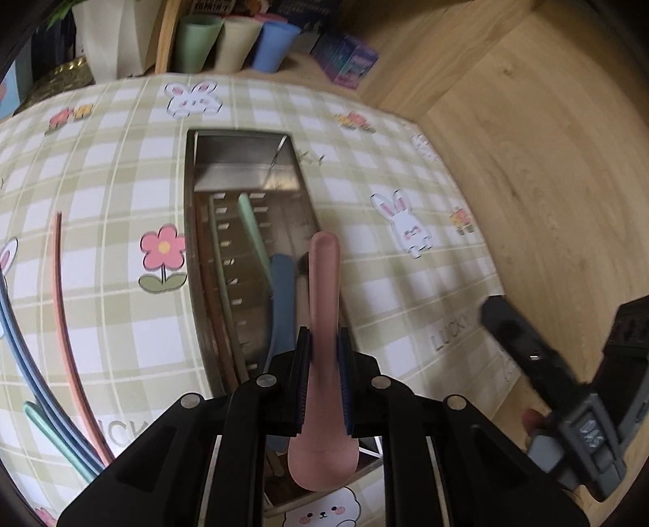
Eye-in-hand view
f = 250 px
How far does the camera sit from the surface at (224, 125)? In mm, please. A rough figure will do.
233 millimetres

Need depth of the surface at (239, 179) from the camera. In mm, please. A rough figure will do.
215 millimetres

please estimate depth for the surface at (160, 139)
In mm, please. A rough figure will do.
191 millimetres

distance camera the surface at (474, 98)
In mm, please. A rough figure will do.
353 millimetres

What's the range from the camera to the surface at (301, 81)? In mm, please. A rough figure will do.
392 millimetres

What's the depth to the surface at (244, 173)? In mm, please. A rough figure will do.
220 millimetres

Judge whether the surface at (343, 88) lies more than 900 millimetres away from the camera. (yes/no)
no

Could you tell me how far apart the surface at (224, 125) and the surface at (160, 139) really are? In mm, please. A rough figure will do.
76 millimetres

